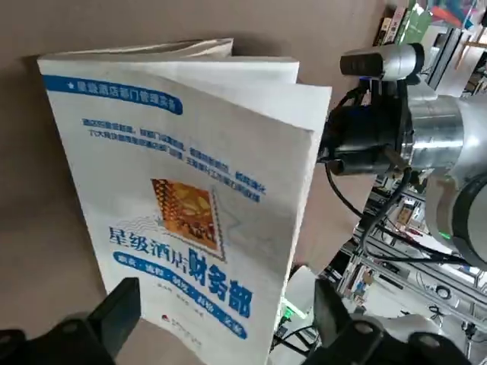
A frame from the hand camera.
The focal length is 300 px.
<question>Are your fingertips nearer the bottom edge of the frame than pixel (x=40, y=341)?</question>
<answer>No.</answer>
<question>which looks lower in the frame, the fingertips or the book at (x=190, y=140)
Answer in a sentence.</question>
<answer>In the frame, the fingertips appear lower than the book at (x=190, y=140).</answer>
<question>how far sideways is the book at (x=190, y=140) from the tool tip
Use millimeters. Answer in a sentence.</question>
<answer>The side offset from the fingertips to the book at (x=190, y=140) works out to 19 mm to the left.</answer>
